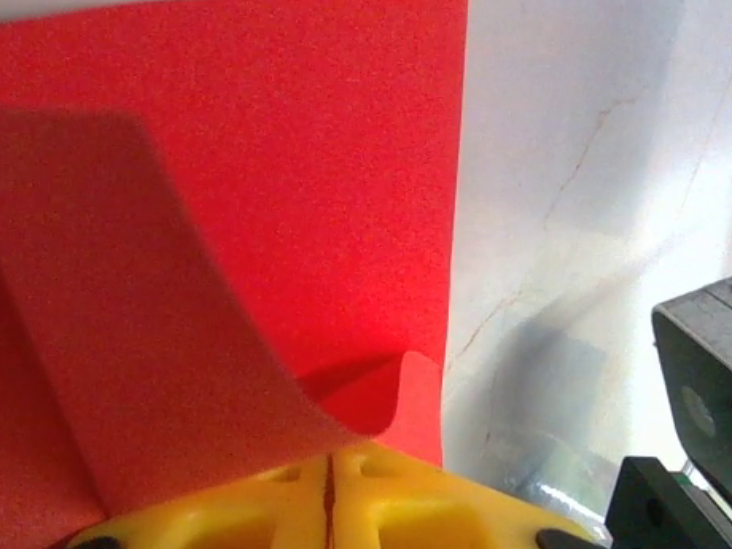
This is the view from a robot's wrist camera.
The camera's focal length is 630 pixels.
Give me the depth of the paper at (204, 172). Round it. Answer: 6 cm
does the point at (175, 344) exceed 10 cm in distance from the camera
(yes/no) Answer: No
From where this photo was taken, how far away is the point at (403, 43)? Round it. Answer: 8 cm
